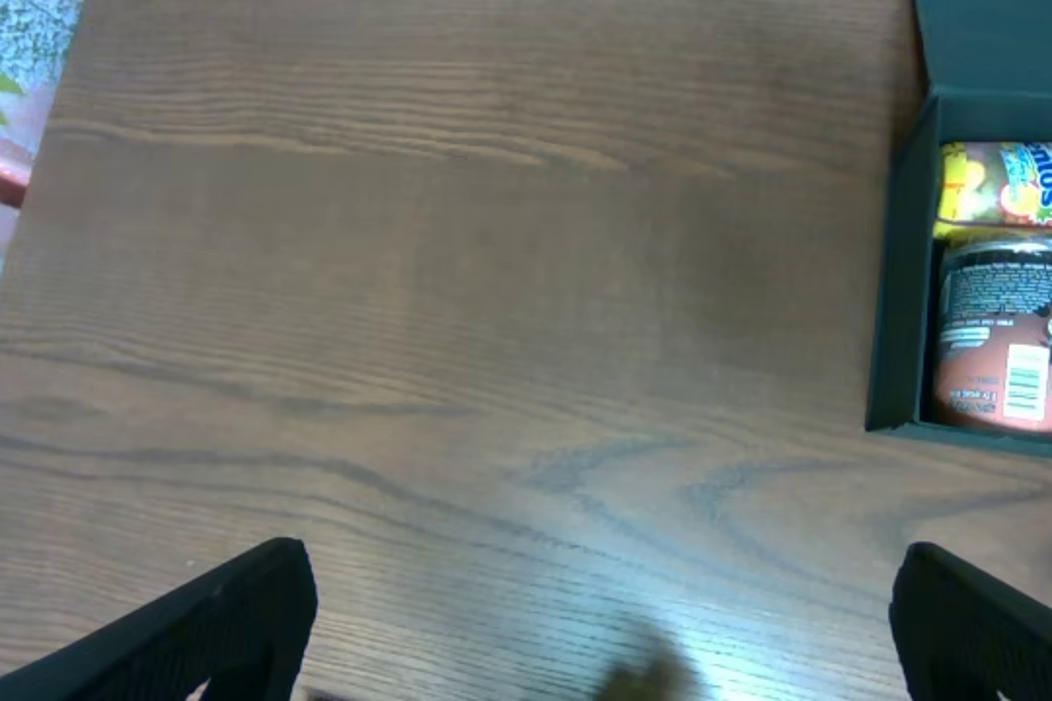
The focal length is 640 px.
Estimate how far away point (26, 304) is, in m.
0.511
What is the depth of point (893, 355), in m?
0.356
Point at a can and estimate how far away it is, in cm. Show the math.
Position in the image: (1010, 275)
Edges: (1000, 426), (1013, 238)
Size in the image = √((1013 − 1000)² + (426 − 238)²) = 188 px
Physical size ≈ 9.9 cm
Depth = focal length × physical size ÷ size in the image = 640 × 9.9 ÷ 188 = 33.7 cm
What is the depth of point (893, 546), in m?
0.374
